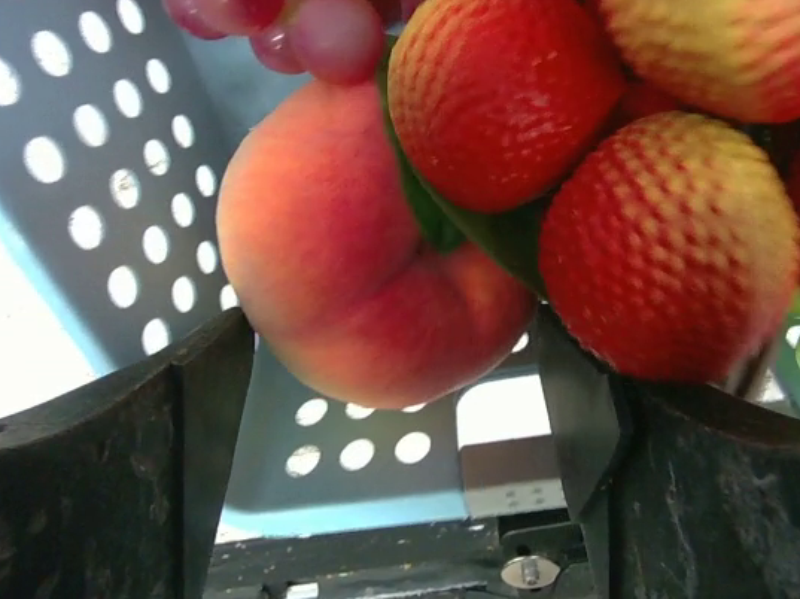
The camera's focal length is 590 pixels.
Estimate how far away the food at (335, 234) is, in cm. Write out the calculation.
True size ~ 6.9 cm
Opposite edges: (256, 128), (451, 389)
Size in the image = sqrt((451 - 256)**2 + (389 - 128)**2) = 326 px
Distance from the camera = focal length * true size / size in the image = 590 * 6.9 / 326 = 12.5 cm
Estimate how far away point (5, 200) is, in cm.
9.8
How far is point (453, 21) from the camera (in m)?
0.089
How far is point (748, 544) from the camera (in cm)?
6.0
